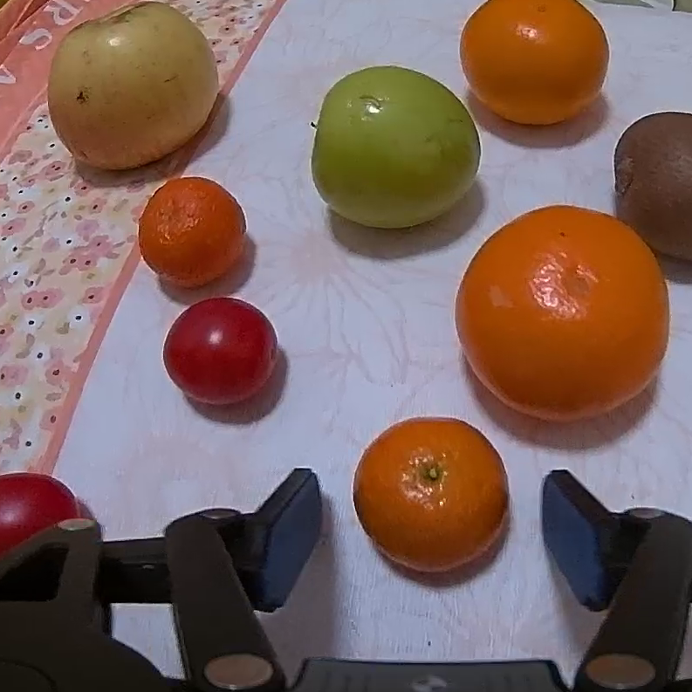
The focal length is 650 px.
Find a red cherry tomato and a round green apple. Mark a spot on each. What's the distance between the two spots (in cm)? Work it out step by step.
Red cherry tomato: pixel (222, 346), depth: about 17.1 cm
Round green apple: pixel (396, 153), depth: about 18.9 cm
Difference in the image plane: about 7.4 cm
Depth difference = 18.9 - 17.1 = 1.8 cm
Distance = sqrt(difference in the image plane^2 + depth difference^2) = sqrt(7.4^2 + 1.8^2) = 7.6 cm
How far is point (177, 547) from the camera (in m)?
0.09
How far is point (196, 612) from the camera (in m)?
0.07
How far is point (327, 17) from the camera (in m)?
0.30
